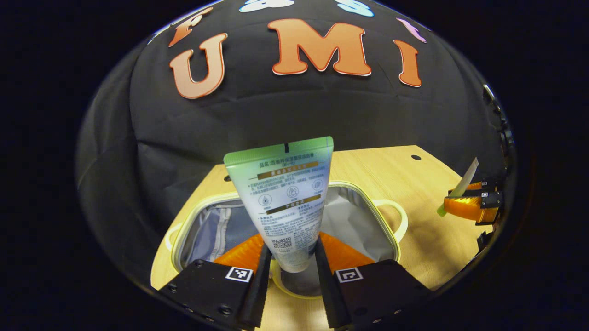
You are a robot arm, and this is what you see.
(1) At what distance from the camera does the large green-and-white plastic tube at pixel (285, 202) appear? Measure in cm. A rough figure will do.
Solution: 7 cm
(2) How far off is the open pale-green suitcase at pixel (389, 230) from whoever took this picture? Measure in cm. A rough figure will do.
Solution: 20 cm
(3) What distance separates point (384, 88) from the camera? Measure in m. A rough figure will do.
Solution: 0.44 m
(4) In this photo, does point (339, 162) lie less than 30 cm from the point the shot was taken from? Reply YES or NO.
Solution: NO
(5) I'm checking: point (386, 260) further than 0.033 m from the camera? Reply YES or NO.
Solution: YES
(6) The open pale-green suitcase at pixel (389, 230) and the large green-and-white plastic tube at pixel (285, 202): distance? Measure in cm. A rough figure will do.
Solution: 25 cm
